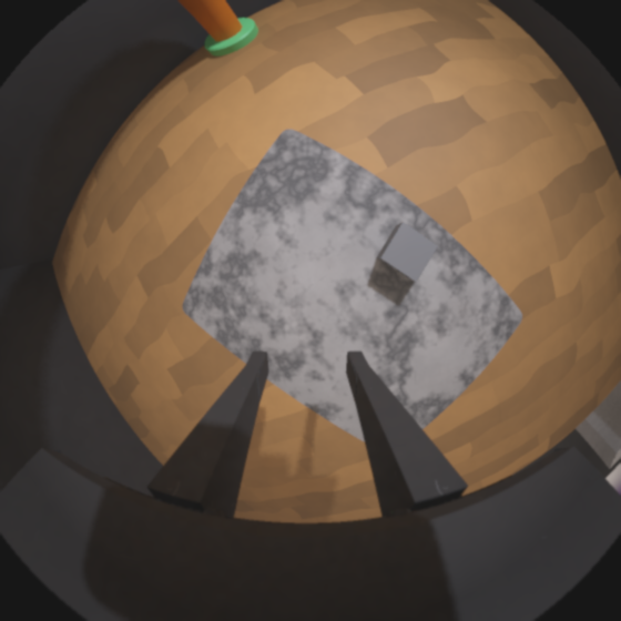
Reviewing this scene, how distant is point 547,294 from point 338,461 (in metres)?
0.405

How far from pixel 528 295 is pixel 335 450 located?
1.175 feet

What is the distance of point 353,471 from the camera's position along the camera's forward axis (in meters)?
0.331

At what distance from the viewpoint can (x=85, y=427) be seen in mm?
327

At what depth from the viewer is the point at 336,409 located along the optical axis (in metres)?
0.303

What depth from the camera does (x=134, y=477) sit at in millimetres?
365

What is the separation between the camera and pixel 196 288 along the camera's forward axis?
0.297 meters

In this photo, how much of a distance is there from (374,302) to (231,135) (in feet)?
0.915

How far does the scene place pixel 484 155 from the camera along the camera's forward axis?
18.9 centimetres

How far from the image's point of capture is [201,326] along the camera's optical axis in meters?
0.310

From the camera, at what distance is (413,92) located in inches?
7.25

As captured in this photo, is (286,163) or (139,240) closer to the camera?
(286,163)

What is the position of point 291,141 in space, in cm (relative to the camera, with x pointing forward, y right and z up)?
(22.9, -2.3, 19.8)

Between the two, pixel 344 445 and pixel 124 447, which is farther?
pixel 124 447

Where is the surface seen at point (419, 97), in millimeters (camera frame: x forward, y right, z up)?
(184, 133, 261)

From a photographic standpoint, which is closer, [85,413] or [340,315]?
[340,315]

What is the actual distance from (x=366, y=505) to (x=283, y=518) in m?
0.219

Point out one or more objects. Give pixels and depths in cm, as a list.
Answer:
- block (407, 251): 20.2 cm
